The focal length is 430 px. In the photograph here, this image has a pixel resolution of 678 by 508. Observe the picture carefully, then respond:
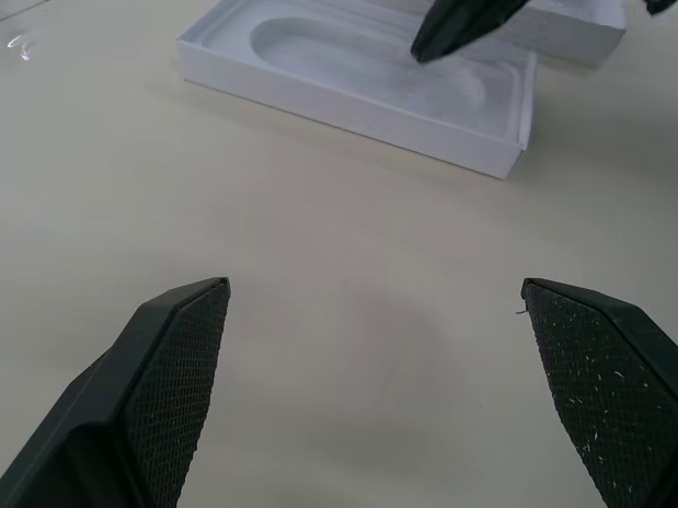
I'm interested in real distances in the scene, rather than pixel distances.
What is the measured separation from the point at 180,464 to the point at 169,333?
0.078ft

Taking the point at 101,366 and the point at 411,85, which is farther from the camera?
the point at 411,85

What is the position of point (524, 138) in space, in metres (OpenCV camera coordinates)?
(0.088, -0.055, 0.204)

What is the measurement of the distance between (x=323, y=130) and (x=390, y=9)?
10.5 centimetres

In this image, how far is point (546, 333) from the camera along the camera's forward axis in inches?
3.65

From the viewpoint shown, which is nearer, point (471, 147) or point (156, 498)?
point (156, 498)

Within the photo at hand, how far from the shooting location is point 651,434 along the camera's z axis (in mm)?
61

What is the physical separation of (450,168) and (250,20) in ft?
0.459

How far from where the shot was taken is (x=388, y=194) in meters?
0.199

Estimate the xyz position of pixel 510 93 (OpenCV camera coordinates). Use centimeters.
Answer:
(9.5, -8.8, 23.7)

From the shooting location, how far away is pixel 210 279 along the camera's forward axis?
9.9cm

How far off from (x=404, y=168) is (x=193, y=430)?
6.37 inches

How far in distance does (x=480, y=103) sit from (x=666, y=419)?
20.4 centimetres

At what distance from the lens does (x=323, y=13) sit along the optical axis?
0.833 feet

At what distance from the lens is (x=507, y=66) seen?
0.823 feet

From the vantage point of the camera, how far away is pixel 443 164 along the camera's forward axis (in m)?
0.214

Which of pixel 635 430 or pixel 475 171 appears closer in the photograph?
pixel 635 430

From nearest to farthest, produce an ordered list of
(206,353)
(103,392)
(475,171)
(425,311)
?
(103,392), (206,353), (425,311), (475,171)

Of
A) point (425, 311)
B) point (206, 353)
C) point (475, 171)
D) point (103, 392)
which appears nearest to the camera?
point (103, 392)

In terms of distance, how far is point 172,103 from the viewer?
0.208m

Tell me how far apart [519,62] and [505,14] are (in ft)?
0.232

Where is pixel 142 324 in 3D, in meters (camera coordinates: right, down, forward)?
(-0.032, 0.012, 0.070)

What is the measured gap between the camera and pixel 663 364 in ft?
0.205
